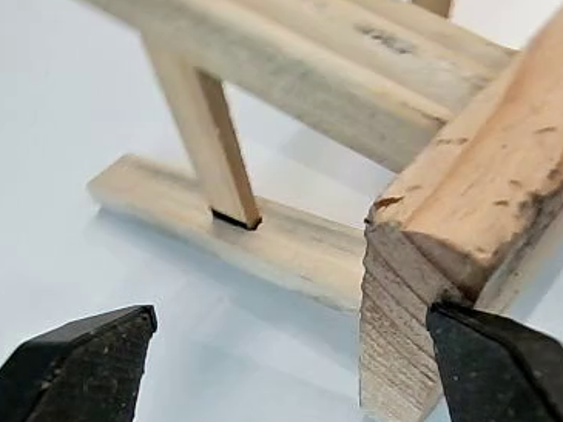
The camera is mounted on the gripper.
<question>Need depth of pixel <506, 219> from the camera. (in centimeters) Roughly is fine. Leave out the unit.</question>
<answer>8</answer>
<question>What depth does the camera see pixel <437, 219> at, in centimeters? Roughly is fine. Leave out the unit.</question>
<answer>8</answer>
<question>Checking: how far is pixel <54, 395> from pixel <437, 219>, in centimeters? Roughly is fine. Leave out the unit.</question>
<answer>7</answer>
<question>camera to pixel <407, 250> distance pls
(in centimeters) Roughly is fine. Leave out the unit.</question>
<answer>9</answer>
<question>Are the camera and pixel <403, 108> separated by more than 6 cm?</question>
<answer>Yes</answer>
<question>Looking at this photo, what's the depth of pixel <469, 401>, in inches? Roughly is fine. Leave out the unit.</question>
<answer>3</answer>
